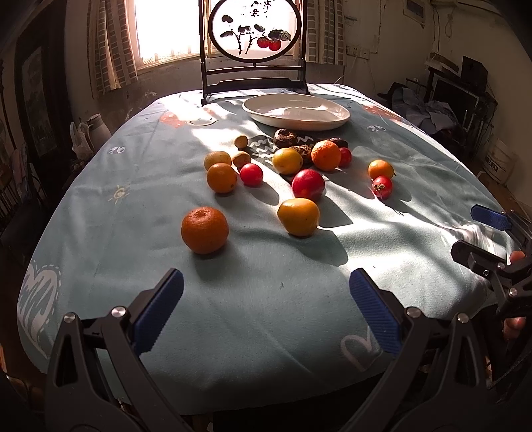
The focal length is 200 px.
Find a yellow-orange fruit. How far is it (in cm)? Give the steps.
Location: (298, 217)
Edge pixels: (278, 217), (319, 217)
Span in pixels = 319 - 278 = 41 px
Physical span ≈ 4.1 cm
Distance = focal length * physical span / span in pixels = 200 * 4.1 / 41 = 20.0 cm
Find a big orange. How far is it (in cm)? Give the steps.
Location: (204, 229)
Edge pixels: (181, 238), (227, 222)
Span in pixels = sqrt((227 - 181)^2 + (238 - 222)^2) = 49 px
Physical span ≈ 4.5 cm
Distance = focal length * physical span / span in pixels = 200 * 4.5 / 49 = 18.4 cm
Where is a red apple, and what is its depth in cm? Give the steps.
Location: (308, 184)
Edge pixels: (292, 180), (324, 188)
Span in pixels = sqrt((324 - 292)^2 + (188 - 180)^2) = 33 px
Physical span ≈ 3.8 cm
Distance = focal length * physical span / span in pixels = 200 * 3.8 / 33 = 23.0 cm
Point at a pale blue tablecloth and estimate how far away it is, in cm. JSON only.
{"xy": [266, 316], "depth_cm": 13.7}
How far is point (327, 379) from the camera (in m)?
0.10
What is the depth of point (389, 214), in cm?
22.1
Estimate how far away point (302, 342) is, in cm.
11.9
